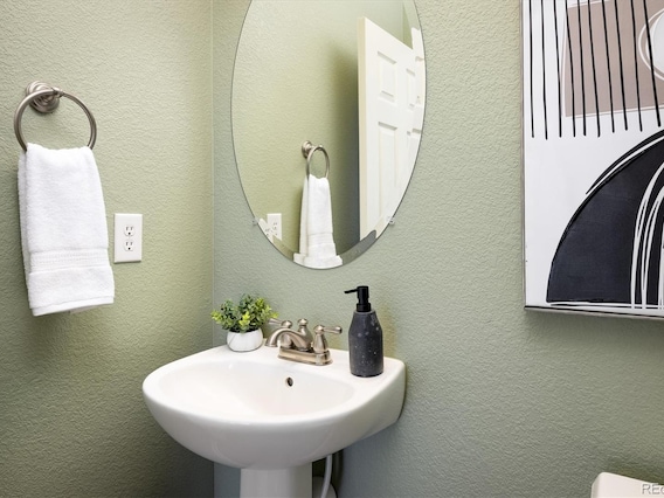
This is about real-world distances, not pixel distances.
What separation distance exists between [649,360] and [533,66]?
2.00ft

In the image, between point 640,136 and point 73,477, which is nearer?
point 640,136

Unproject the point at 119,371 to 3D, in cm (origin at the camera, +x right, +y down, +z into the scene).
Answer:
(-56, 32, 116)

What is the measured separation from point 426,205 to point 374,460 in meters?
0.66

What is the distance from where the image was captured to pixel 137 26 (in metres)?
1.18

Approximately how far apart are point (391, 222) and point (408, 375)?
38 cm

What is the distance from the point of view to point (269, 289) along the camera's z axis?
1282 millimetres

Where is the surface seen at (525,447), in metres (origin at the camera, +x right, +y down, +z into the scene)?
(0.41, 0.42, 0.91)

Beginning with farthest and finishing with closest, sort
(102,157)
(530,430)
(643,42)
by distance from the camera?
1. (102,157)
2. (530,430)
3. (643,42)

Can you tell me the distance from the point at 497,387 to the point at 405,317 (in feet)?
0.83

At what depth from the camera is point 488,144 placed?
94cm

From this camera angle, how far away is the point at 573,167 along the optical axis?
2.71 feet

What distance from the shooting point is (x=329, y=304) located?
3.84 feet

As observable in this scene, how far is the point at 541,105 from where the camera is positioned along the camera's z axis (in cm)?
86

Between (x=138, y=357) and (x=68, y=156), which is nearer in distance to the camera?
(x=68, y=156)

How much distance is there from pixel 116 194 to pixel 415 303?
32.2 inches

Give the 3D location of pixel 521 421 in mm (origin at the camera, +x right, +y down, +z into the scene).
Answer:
(404, 367, 911)

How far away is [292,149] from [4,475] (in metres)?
1.02

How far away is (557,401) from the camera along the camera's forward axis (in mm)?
875

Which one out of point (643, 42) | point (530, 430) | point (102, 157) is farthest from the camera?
point (102, 157)

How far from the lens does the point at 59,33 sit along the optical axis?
1.02 metres

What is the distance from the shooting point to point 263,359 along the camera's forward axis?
44.9 inches

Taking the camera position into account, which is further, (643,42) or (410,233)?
(410,233)
